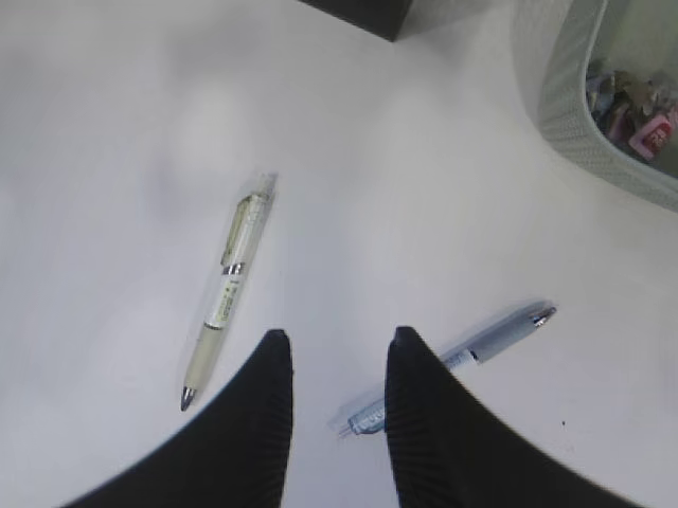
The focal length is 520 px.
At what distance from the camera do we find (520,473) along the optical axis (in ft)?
0.216

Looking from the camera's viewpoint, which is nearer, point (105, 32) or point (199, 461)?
point (199, 461)

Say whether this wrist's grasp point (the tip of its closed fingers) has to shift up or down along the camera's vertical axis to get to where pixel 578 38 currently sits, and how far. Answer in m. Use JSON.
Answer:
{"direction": "up", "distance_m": 0.112}

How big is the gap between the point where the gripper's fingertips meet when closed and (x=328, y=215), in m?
0.192

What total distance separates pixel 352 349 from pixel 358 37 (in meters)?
0.185

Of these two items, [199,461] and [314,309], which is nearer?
[199,461]

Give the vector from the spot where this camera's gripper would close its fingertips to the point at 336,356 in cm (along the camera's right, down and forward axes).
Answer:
(-0.1, 4.9, 19.4)

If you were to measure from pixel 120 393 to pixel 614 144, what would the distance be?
12.67 inches

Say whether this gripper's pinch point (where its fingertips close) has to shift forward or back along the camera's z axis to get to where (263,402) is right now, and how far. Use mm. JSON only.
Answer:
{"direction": "back", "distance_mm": 36}

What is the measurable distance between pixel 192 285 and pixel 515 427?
213 mm

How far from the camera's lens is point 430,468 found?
0.076 meters

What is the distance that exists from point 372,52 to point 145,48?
5.23 inches

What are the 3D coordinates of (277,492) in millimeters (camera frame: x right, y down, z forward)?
(-11, 47, 95)

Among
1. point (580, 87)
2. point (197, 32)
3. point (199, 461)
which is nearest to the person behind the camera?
point (199, 461)

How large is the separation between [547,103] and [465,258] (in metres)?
0.097

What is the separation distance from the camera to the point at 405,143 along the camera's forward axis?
30.7 cm

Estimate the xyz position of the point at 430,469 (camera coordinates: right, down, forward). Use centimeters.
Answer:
(1.3, 3.4, 7.6)

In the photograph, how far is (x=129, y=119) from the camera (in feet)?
1.014

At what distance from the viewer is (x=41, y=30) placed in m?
0.308

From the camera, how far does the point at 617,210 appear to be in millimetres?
307

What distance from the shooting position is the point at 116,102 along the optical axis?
30.9 cm

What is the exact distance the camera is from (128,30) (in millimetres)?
307

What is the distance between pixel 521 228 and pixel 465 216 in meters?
0.034

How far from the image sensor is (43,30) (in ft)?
1.009

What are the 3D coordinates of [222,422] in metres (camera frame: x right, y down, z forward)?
(-0.018, 0.029, 0.080)

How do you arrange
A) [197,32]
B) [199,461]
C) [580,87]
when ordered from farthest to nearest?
[197,32]
[580,87]
[199,461]

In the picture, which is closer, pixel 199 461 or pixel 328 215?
pixel 199 461
